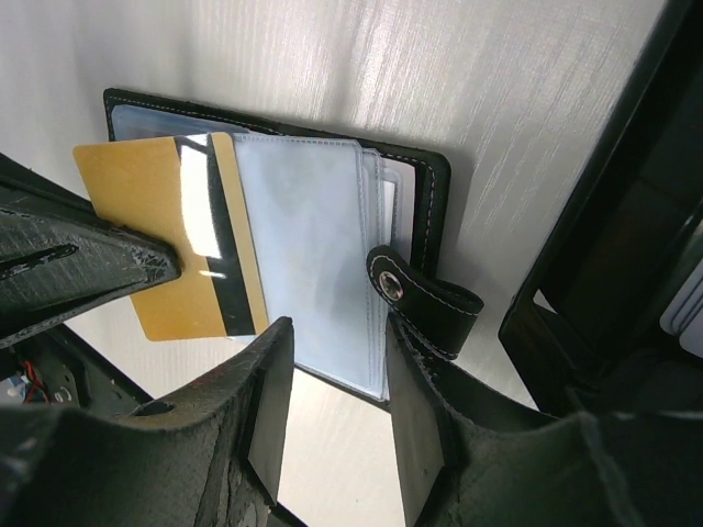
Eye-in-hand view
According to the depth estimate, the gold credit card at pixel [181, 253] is 16.7 cm from the camera.
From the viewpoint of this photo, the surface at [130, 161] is 15.0 cm away.
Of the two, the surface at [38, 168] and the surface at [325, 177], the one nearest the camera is the surface at [325, 177].
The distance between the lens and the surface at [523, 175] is 11.3 cm.
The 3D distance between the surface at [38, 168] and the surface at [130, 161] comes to 14.6 cm.
